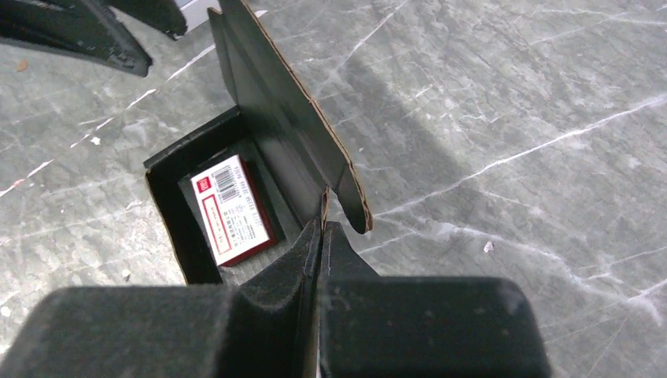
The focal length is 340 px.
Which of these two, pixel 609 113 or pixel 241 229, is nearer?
pixel 241 229

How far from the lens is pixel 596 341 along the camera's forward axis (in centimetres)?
22.4

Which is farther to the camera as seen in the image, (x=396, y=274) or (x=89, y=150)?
(x=89, y=150)

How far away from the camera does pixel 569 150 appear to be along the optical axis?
0.249 meters

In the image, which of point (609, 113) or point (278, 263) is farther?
point (609, 113)

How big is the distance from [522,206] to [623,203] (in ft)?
0.230

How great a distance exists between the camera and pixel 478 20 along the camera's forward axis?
0.897 ft

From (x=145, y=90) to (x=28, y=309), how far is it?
7.39 inches

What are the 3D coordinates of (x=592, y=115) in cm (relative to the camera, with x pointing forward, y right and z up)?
(25.3, 19.0, 5.4)

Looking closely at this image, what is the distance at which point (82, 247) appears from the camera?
0.260 m

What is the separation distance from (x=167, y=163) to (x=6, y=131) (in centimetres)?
16.2

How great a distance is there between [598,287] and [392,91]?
0.201 m

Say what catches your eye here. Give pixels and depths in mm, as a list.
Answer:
- shallow tray (169,205): 248 mm

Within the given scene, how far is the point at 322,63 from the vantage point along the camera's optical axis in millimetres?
276

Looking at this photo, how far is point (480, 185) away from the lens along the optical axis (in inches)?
9.79

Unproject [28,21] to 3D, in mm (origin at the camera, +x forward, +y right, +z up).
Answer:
(163, -150, 80)

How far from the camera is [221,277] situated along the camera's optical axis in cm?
24.8

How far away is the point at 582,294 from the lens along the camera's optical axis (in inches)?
9.07
